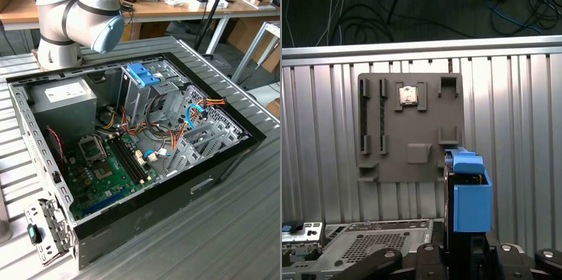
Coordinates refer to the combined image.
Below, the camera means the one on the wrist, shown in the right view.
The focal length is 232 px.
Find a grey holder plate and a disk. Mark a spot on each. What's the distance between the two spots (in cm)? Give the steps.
Grey holder plate: pixel (409, 131), depth ≈ 46.2 cm
Disk: pixel (471, 201), depth ≈ 11.4 cm
Gap in the image plane ≈ 10.4 cm
Depth gap = 46.2 - 11.4 = 34.8 cm
Total distance = sqrt(gap in the image plane^2 + depth gap^2) = sqrt(10.4^2 + 34.8^2) = 36.3 cm
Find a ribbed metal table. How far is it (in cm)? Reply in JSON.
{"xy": [542, 146], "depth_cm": 47.5}
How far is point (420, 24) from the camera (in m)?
1.285
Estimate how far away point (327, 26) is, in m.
1.293
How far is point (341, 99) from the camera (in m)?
0.464
